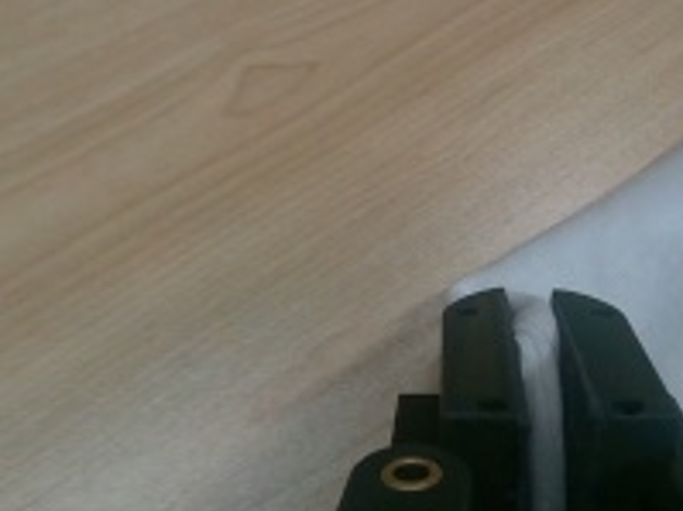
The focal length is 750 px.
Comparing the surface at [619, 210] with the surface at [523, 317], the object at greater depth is the surface at [619, 210].
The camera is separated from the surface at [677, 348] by 4.2 inches.
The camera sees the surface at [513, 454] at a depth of 2.9 inches.
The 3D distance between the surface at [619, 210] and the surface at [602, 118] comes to 1.1 inches.
